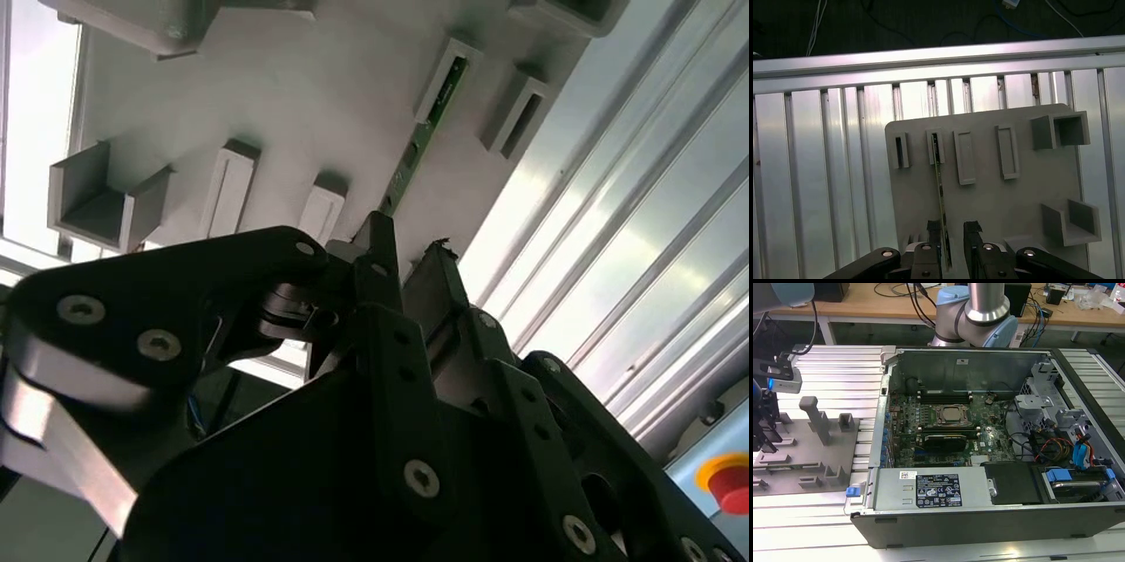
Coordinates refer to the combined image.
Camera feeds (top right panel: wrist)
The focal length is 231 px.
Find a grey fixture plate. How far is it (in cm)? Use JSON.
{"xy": [1003, 203], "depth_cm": 25.1}
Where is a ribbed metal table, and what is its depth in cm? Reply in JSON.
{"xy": [811, 175], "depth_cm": 25.1}
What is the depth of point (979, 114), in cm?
25.1
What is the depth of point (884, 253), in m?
0.111
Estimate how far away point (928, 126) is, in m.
0.249
